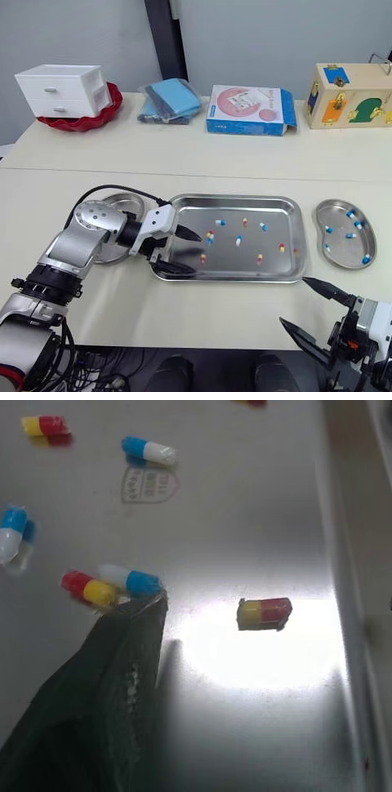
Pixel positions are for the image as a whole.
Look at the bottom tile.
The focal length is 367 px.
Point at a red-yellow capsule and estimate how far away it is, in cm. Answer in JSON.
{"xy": [265, 611], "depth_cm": 12.1}
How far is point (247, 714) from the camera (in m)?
0.113
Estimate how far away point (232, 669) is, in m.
0.119
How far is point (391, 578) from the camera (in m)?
0.118
